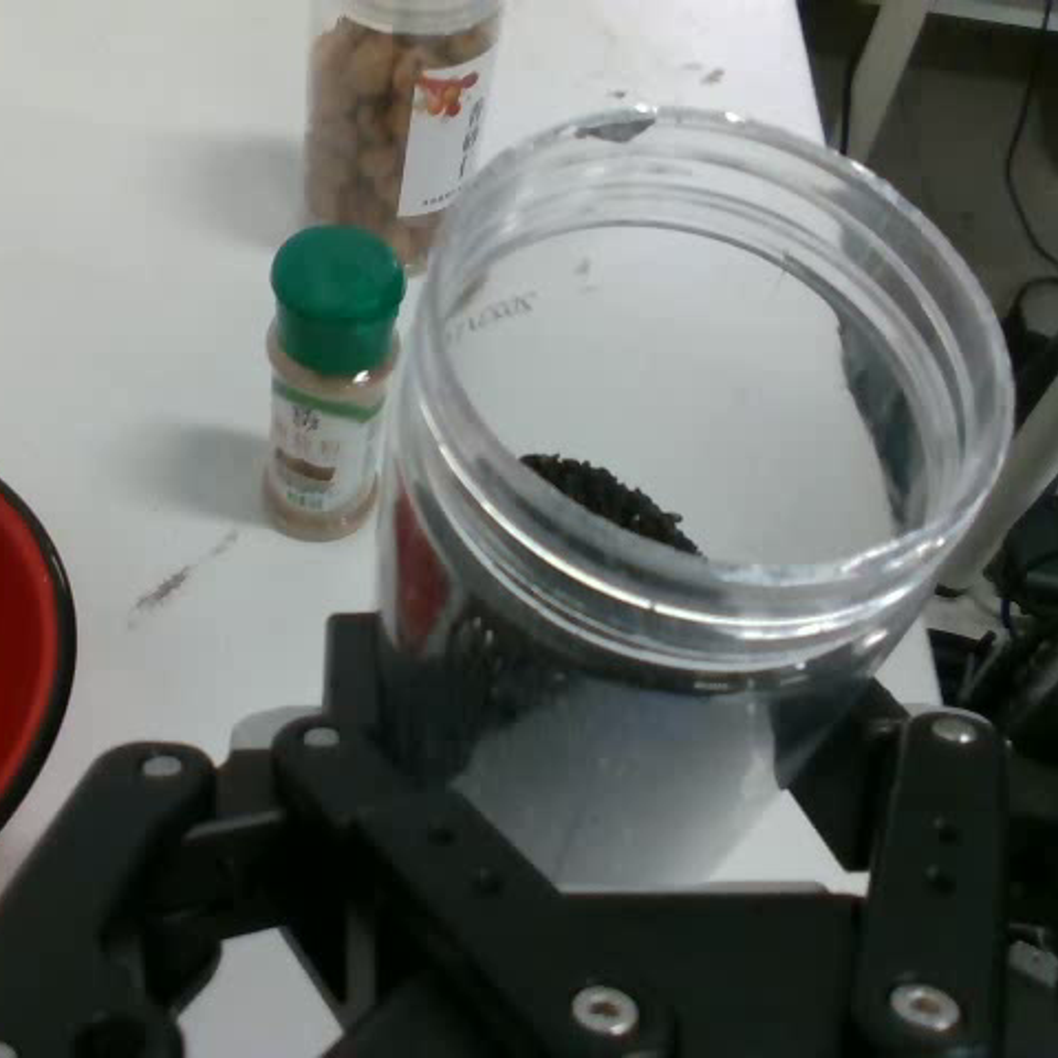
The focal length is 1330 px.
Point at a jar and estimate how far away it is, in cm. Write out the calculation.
Pixel: (397, 67)
Edges: (309, 123), (478, 136)
Span in the image = sqrt((478 - 309)**2 + (136 - 123)**2) = 169 px
Real span ~ 5.9 cm
Distance = focal length * real span / span in the image = 1330 * 5.9 / 169 = 46.4 cm
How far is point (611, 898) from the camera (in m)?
0.119
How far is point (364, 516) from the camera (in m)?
0.427
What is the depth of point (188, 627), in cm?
40.5
